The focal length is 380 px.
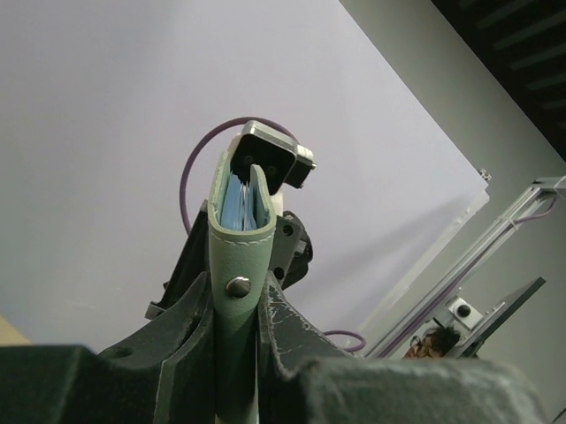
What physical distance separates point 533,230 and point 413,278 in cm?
244.4

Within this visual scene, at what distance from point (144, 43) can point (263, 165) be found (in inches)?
23.18

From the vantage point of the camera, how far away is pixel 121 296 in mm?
727

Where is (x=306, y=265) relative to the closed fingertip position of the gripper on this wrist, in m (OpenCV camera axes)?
(0.039, 0.026, 0.230)

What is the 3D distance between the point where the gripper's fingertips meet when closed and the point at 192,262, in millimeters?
105

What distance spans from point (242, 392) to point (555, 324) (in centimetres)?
348.9

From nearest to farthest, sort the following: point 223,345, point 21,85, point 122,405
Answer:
point 122,405 → point 223,345 → point 21,85

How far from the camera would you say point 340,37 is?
80.4cm

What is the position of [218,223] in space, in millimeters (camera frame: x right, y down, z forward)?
(-18, 3, 102)

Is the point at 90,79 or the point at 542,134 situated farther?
the point at 542,134

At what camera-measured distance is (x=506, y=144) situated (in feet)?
8.878

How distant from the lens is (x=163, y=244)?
2.409 ft

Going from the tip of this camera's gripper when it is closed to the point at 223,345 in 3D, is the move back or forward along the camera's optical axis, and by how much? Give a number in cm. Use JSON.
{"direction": "back", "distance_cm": 4.2}

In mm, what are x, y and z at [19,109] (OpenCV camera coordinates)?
(-500, -196, 687)

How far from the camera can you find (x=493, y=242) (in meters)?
0.778

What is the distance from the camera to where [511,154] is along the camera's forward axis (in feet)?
8.913

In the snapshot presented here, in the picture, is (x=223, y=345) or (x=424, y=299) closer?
(x=223, y=345)

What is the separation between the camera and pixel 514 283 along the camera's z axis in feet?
9.176

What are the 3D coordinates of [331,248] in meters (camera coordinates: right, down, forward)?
(0.104, 0.081, 0.845)

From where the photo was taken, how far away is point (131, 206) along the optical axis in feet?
2.370

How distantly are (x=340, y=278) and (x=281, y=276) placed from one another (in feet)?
2.103

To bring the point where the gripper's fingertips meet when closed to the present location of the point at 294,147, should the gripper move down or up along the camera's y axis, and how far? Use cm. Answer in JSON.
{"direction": "up", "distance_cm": 7.3}

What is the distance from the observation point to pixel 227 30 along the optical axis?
2.449 feet

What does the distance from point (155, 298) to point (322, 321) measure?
1.205 ft

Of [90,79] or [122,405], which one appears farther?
[90,79]

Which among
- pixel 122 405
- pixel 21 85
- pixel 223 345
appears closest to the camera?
pixel 122 405

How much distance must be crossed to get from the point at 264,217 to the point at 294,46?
76.0 cm
